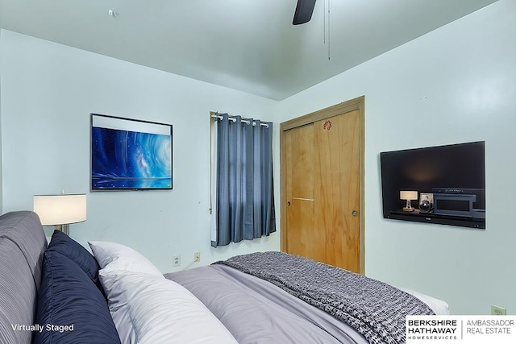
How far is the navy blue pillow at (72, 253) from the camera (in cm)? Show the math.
Opposite edges: (51, 237), (98, 271)
Physical span: about 31.1 cm
Span in pixels = sqrt((98 - 51)^2 + (271 - 237)^2) = 58 px
Focal length: about 250 px
Depth = focal length * physical span / span in pixels = 250 * 31.1 / 58 = 134.1 cm
